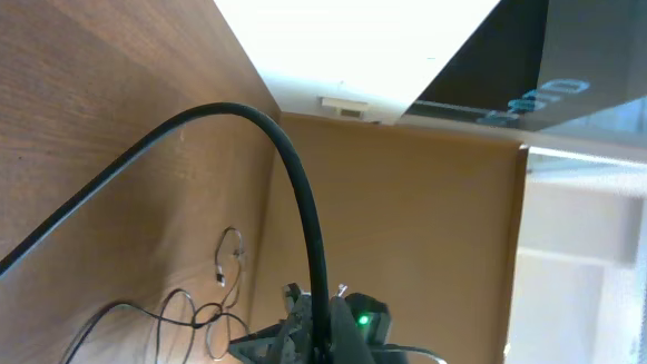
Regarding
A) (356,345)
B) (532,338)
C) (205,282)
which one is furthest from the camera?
(532,338)

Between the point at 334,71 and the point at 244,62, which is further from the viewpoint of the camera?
the point at 334,71

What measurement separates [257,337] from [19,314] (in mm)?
324

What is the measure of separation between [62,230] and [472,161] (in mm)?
1053

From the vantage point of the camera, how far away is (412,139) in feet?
3.62

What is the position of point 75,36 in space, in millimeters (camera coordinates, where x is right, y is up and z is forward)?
(-179, 105, 263)

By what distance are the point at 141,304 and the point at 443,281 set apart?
88.7cm

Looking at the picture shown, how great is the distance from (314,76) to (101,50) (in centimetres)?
52.8

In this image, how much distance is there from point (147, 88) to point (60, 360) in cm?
25.5

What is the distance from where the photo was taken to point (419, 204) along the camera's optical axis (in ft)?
3.58

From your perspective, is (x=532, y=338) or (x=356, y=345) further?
(x=532, y=338)

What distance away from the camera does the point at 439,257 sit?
108.1cm

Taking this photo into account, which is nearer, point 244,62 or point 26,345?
point 26,345

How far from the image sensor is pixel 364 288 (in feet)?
3.54

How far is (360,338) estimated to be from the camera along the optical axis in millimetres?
70

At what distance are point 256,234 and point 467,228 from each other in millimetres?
627

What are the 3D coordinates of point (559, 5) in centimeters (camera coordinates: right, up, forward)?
(71.6, 53.7, 108.1)

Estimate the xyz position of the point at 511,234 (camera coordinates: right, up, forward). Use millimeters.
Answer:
(571, -159, 1081)

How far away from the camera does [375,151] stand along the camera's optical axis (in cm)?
110.5

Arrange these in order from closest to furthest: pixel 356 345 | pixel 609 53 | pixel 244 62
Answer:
pixel 356 345 → pixel 244 62 → pixel 609 53

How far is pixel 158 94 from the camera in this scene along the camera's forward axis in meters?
0.39

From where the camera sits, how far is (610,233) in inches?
48.76

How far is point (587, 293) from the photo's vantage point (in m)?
1.22
